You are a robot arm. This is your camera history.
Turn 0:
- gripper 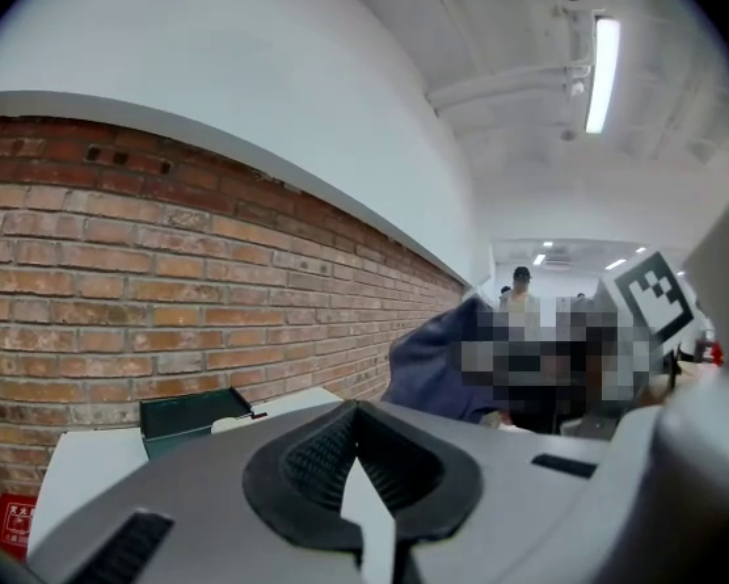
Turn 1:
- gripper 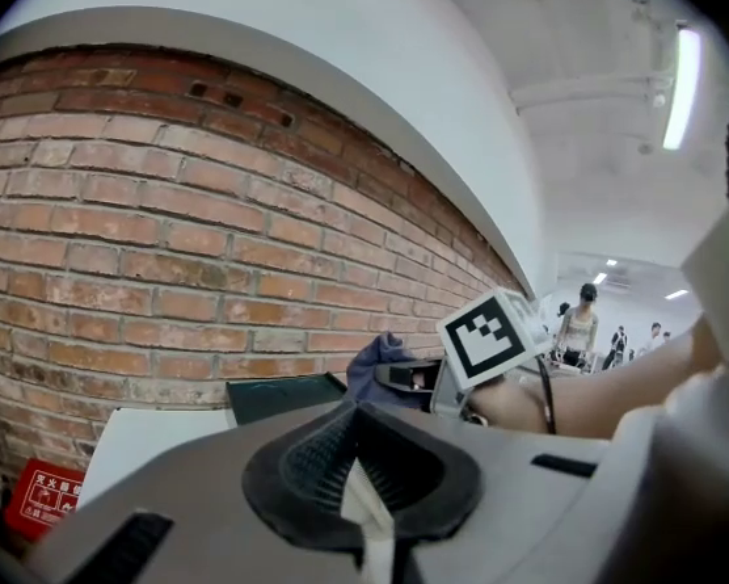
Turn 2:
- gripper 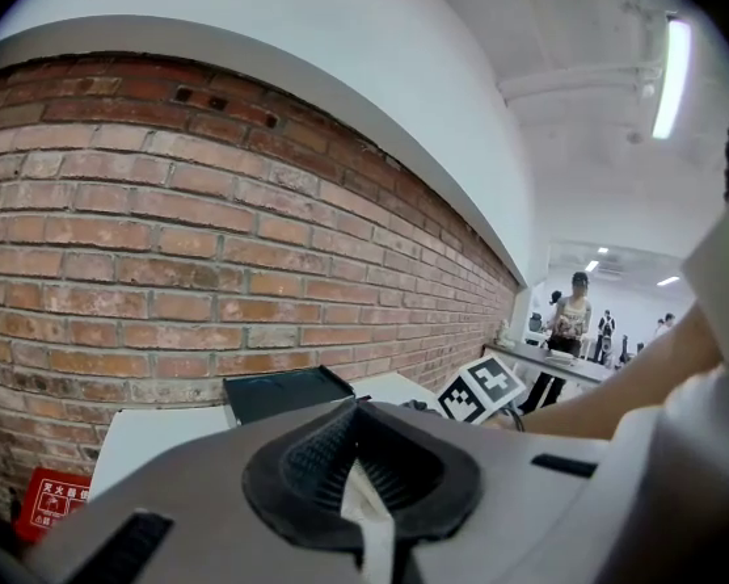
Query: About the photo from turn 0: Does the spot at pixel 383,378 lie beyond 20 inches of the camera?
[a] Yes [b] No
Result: a
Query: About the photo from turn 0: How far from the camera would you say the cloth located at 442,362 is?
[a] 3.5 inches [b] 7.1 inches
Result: b
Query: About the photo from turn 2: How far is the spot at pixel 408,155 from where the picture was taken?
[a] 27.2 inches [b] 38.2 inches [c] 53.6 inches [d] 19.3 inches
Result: d
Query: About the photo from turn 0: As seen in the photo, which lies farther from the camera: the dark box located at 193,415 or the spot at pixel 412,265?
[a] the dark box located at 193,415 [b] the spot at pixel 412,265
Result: b
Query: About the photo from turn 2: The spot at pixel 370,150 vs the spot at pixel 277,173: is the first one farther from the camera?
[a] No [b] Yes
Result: b
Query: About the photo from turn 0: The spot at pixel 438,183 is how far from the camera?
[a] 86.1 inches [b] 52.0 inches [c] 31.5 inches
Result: b
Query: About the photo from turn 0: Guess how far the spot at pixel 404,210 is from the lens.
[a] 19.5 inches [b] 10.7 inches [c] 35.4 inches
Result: c
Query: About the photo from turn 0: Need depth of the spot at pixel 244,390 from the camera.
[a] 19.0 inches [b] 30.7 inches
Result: a
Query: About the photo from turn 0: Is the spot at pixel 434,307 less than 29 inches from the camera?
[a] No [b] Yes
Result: a
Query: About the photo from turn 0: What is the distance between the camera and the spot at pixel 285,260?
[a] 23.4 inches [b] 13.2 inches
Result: a
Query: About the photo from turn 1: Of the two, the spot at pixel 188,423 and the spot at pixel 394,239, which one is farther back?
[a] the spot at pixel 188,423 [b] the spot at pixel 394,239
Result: b
